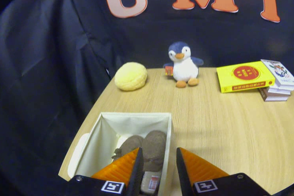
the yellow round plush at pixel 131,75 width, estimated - 157 millimeters
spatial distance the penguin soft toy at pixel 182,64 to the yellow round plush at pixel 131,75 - 239 millimeters
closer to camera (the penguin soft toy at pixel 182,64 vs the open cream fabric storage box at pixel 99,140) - the open cream fabric storage box
